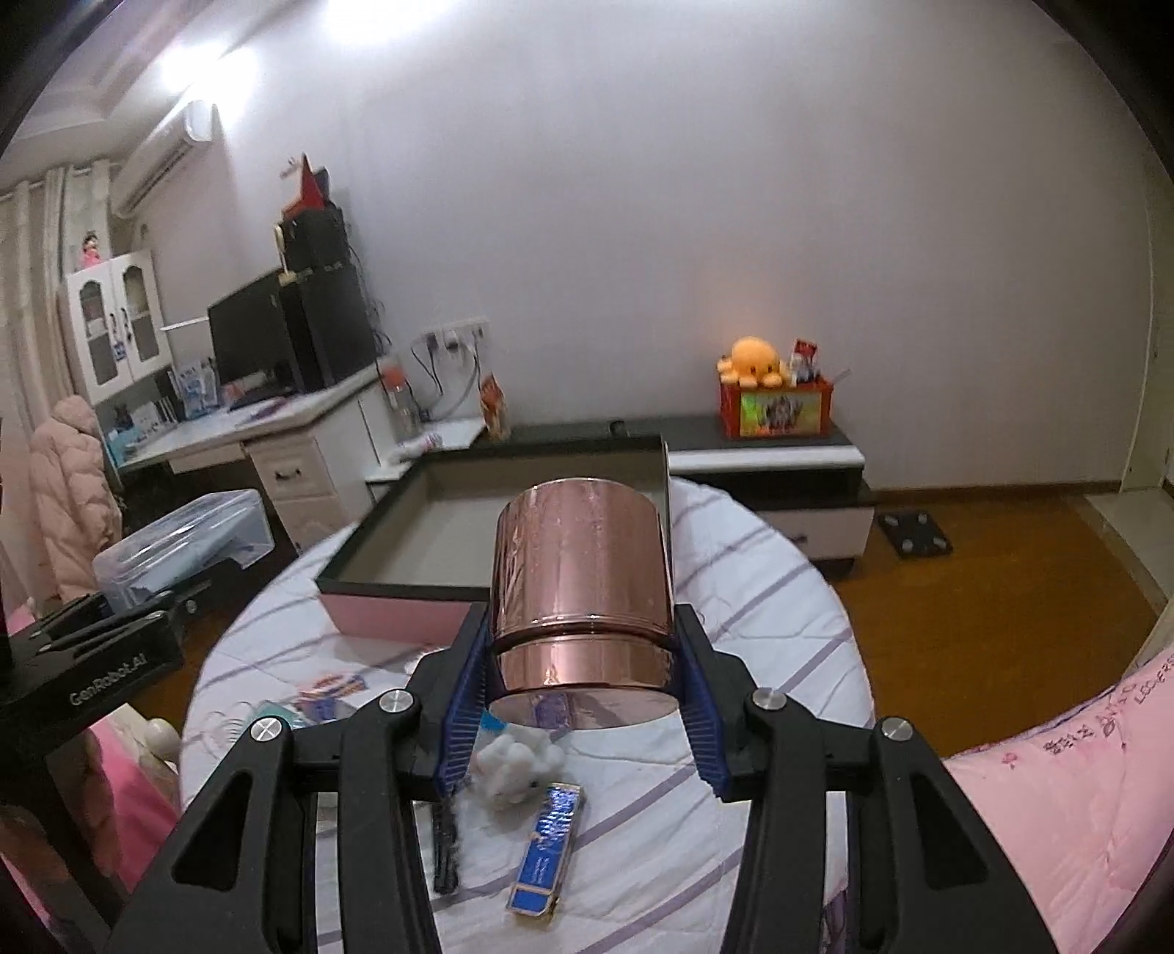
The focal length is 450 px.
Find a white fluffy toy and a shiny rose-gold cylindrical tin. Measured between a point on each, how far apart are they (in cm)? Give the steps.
White fluffy toy: at (519, 763), depth ≈ 19.9 cm
Shiny rose-gold cylindrical tin: at (580, 610), depth ≈ 8.8 cm
Difference in the image plane ≈ 11.3 cm
Depth difference = 19.9 - 8.8 = 11.1 cm
Distance = √(difference in the image plane² + depth difference²) = √(11.3² + 11.1²) = 15.8 cm
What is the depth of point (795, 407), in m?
1.185
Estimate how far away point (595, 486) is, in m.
0.112
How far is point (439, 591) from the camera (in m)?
0.299
